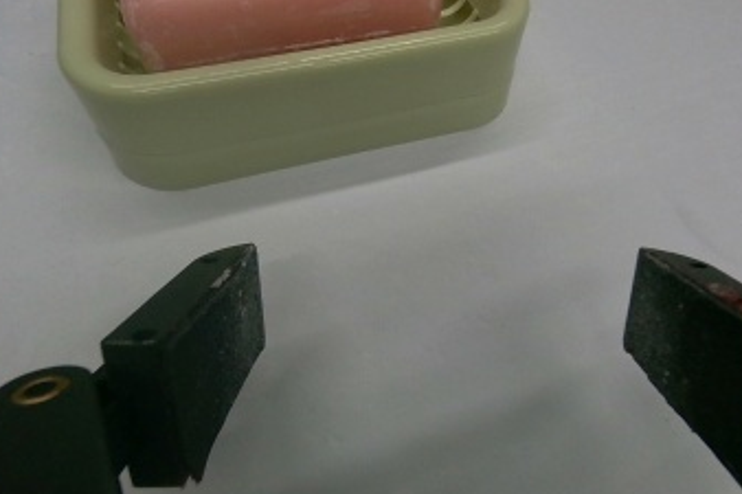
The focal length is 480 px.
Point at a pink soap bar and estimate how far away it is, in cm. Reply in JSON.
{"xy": [198, 23], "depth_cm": 10.8}
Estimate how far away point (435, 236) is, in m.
0.131
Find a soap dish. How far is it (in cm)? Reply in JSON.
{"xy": [200, 126], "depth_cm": 11.7}
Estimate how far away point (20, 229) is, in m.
0.123
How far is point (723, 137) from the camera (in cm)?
15.7
